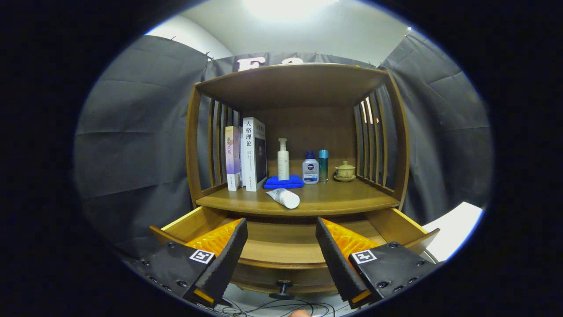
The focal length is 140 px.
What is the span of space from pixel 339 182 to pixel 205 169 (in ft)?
2.681

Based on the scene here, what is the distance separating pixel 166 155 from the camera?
67.2 centimetres

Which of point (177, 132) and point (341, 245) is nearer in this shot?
point (341, 245)

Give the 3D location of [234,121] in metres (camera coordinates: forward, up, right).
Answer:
(0.595, 0.222, -0.229)

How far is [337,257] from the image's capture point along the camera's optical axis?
75 mm

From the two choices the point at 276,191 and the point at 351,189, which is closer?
the point at 276,191

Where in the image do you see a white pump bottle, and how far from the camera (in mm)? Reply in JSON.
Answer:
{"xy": [283, 161], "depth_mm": 521}

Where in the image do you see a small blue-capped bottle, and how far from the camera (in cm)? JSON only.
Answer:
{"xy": [310, 169], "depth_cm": 50.5}

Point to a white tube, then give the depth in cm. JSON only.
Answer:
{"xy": [284, 197], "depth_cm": 29.8}

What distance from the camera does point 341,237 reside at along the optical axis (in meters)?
0.104

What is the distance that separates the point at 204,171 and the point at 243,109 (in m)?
0.556

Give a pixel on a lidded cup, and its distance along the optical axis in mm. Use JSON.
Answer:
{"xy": [345, 171], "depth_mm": 500}

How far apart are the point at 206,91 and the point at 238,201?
1.299ft

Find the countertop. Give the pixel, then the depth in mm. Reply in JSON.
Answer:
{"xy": [343, 200], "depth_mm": 326}

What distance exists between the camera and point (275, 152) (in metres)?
0.625

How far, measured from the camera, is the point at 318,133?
59.7cm

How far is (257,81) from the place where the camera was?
34.0 centimetres

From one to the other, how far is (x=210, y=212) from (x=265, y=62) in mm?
1763

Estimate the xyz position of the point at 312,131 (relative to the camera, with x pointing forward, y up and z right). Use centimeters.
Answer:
(60.0, 16.1, 11.7)

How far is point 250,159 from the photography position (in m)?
0.437

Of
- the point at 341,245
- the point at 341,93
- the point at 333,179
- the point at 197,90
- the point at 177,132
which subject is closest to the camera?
the point at 341,245

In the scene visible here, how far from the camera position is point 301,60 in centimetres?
126.4
